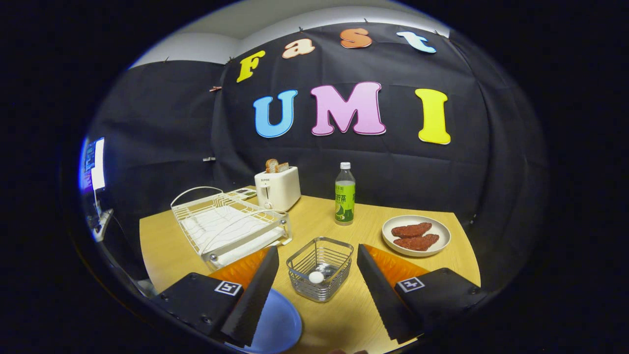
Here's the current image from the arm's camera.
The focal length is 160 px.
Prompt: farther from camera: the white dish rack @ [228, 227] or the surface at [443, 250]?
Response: the white dish rack @ [228, 227]

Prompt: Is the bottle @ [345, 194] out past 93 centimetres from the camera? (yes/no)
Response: no

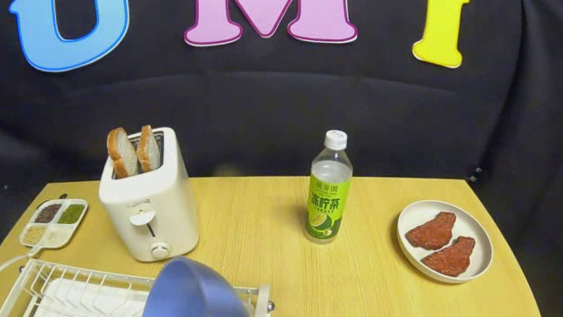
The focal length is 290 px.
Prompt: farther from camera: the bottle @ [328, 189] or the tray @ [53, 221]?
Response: the tray

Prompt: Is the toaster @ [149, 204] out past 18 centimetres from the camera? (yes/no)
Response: yes

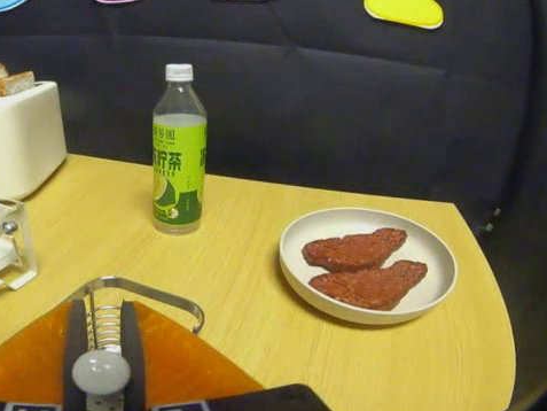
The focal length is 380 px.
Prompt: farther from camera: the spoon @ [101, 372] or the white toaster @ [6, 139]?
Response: the white toaster

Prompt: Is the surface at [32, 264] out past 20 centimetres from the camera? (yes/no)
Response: yes

